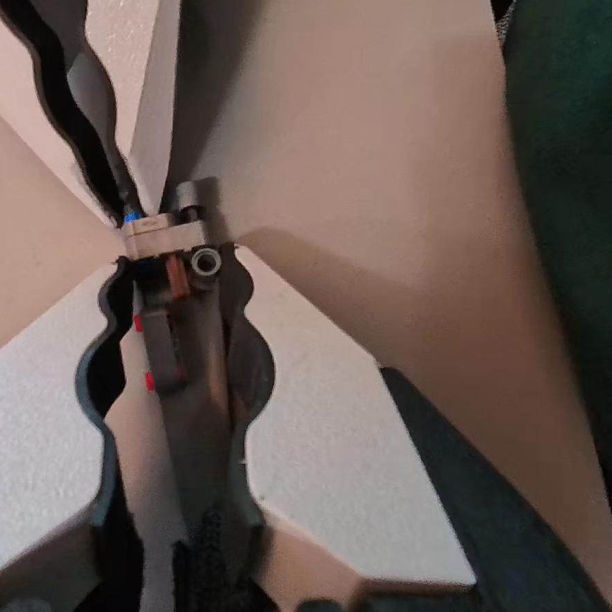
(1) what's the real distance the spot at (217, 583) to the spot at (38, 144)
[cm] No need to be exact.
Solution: It comes to 12 cm.
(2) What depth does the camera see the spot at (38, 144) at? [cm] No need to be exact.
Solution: The spot at (38, 144) sits about 13 cm away.
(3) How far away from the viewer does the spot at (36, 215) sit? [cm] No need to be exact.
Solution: 16 cm or so.
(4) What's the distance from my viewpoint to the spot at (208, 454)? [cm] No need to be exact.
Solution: Around 14 cm.
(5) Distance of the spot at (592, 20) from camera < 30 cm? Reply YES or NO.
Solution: YES
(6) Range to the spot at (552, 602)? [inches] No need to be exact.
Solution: Roughly 3 in.
